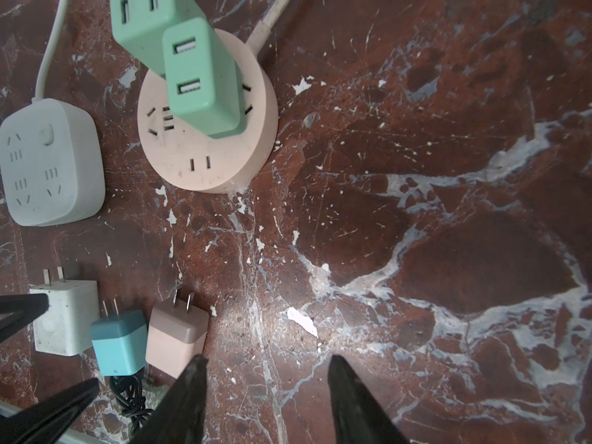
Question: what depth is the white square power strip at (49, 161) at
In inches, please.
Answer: About 7.5 inches

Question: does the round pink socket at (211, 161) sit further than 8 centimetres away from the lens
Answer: Yep

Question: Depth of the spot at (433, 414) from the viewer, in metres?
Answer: About 0.175 metres

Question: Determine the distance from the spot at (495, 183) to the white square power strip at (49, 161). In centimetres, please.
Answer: About 33.0 centimetres

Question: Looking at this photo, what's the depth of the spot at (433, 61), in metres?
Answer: About 0.165 metres

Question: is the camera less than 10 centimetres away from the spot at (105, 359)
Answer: Nope

